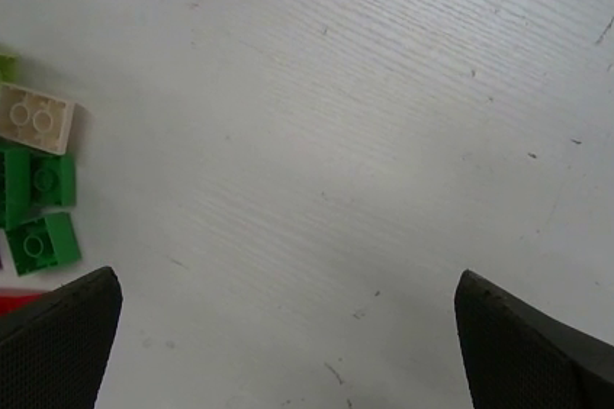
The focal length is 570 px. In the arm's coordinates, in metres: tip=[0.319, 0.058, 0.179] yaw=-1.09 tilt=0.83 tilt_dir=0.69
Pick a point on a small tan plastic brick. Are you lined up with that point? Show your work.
Small tan plastic brick: at (34, 118)
Spot straight below the gripper: (366, 225)
Offset right in the image ~ -0.193 m
Offset up in the image ~ 0.060 m
Image right, in the arm's axes = (cos(yaw), sin(yaw)) = (cos(-1.09), sin(-1.09)) = (0.462, -0.887)
Image up, in the arm's axes = (-sin(yaw), cos(yaw)) = (0.887, 0.462)
Move = offset right * image right + offset up * image up = -0.193 * (0.462, -0.887) + 0.060 * (0.887, 0.462) = (-0.036, 0.199) m
Goal = tip + move = (0.319, 0.058) + (-0.036, 0.199) = (0.283, 0.257) m
Length of the move = sqrt((-0.036)**2 + 0.199**2) = 0.202 m
Lined up (within 0.02 m)? 0.202 >= 0.02, so no
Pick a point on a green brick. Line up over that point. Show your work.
Green brick: at (42, 244)
Spot straight below the gripper: (366, 225)
Offset right in the image ~ -0.191 m
Offset up in the image ~ -0.014 m
Image right, in the arm's axes = (cos(yaw), sin(yaw)) = (cos(-1.09), sin(-1.09)) = (0.462, -0.887)
Image up, in the arm's axes = (-sin(yaw), cos(yaw)) = (0.887, 0.462)
Move = offset right * image right + offset up * image up = -0.191 * (0.462, -0.887) + (-0.014) * (0.887, 0.462) = (-0.101, 0.163) m
Goal = tip + move = (0.319, 0.058) + (-0.101, 0.163) = (0.218, 0.221) m
Length of the move = sqrt((-0.101)**2 + 0.163**2) = 0.192 m
Lined up before the move (within 0.02 m)? 0.192 >= 0.02, so no
